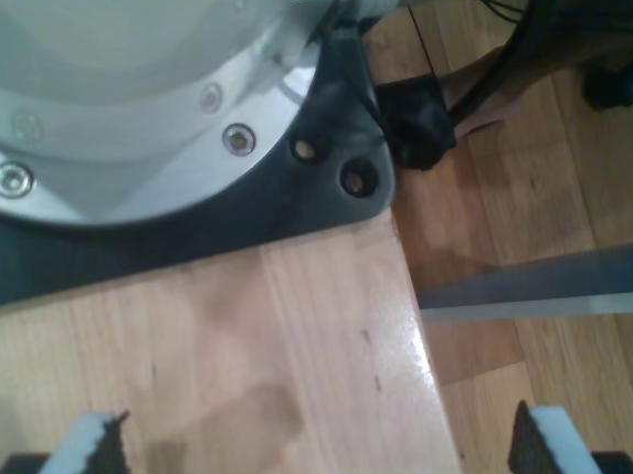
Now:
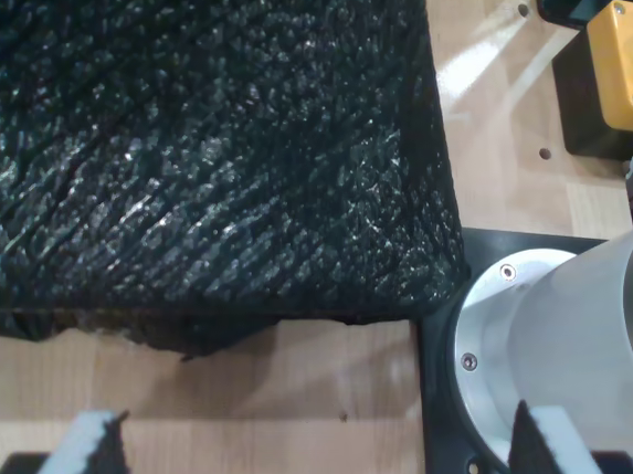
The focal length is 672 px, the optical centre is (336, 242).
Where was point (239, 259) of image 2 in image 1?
out of view
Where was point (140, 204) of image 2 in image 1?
out of view
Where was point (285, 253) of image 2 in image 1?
out of view
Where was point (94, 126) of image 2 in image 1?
out of view
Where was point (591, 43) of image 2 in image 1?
out of view
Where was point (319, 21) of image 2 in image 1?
out of view
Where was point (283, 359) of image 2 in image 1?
out of view
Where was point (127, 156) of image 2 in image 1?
out of view
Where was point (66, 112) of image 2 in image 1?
out of view
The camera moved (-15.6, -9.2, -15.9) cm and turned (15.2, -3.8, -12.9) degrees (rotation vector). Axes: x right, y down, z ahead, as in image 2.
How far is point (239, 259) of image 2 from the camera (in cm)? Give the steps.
Same point in image 1: out of view, so can't triangulate
Estimated depth ≈ 22.4 cm
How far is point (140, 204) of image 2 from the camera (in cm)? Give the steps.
Same point in image 1: out of view, so can't triangulate
Estimated depth ≈ 21.9 cm
